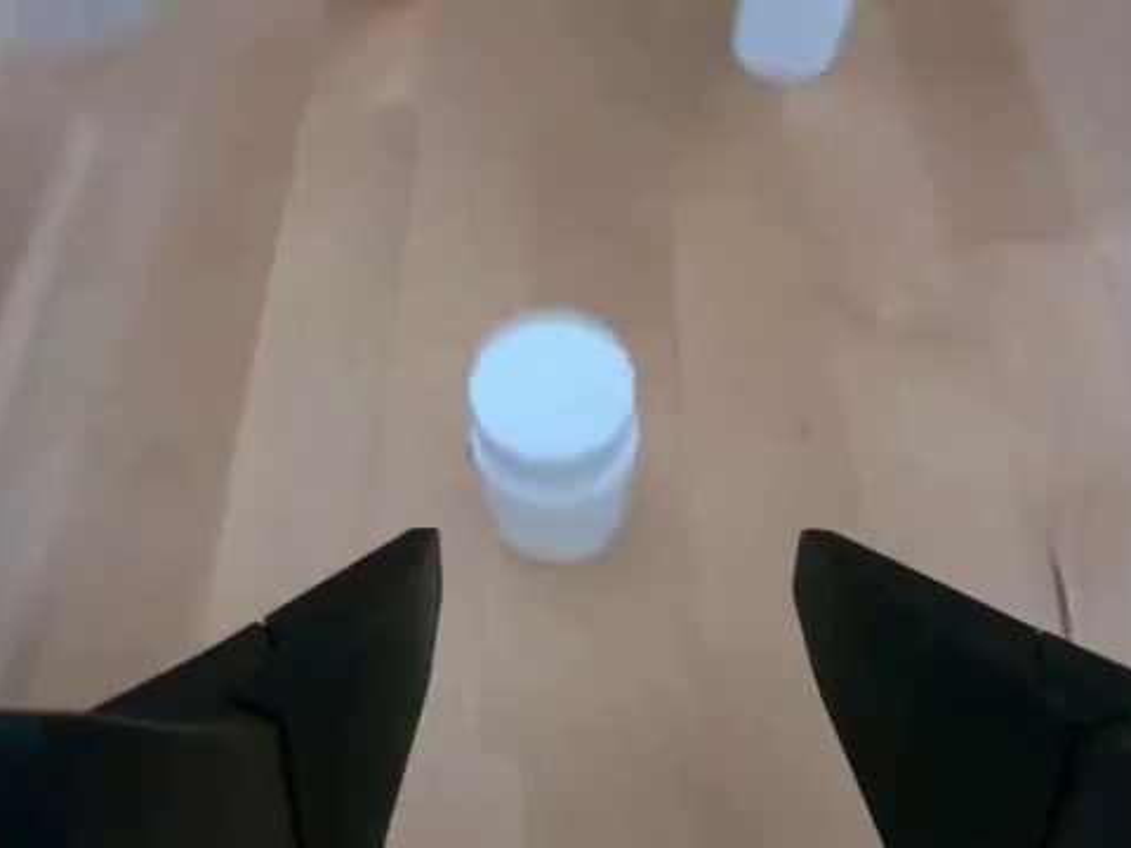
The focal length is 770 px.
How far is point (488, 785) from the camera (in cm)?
21.7
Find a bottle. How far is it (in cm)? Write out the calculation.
Pixel: (766, 38)
Edges: (733, 41), (842, 41)
Apparent span = 842 − 733 = 109 px
Physical span ≈ 4.1 cm
Depth = focal length × physical span / apparent span = 770 × 4.1 / 109 = 29.0 cm
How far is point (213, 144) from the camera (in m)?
0.303
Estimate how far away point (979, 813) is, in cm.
6.7
